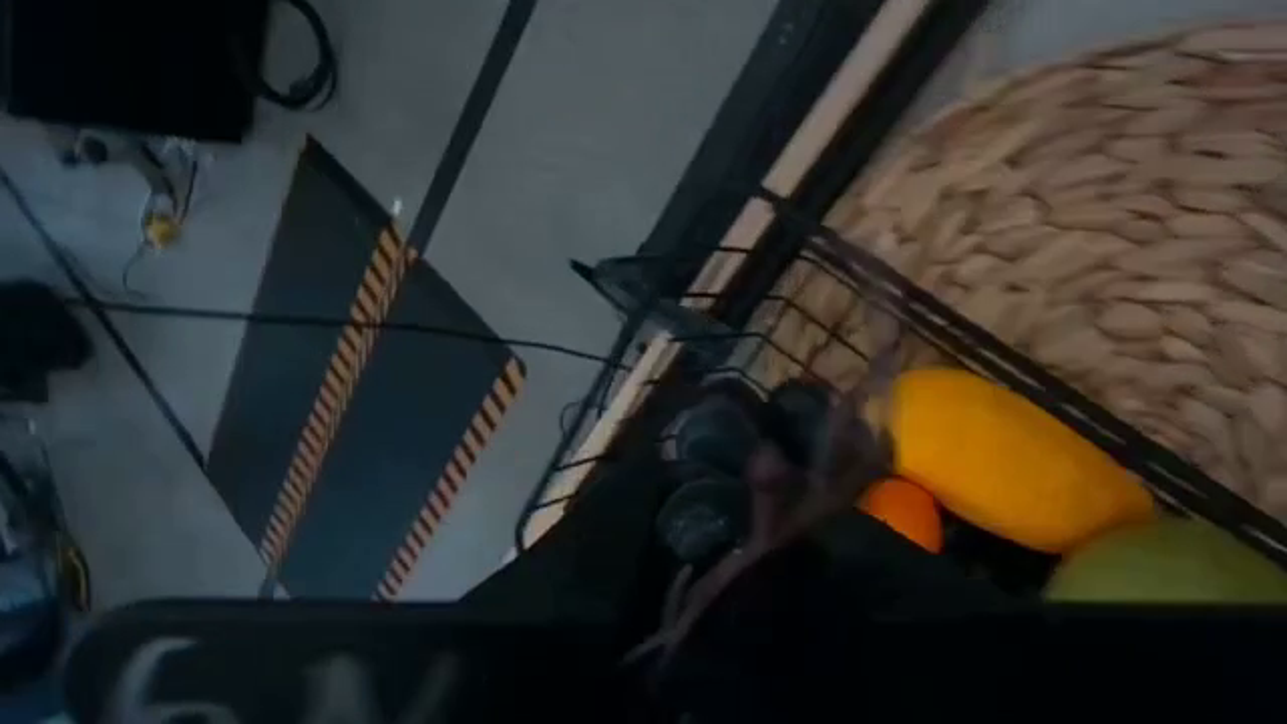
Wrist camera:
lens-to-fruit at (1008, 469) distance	265 millimetres.
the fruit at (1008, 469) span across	55 millimetres.
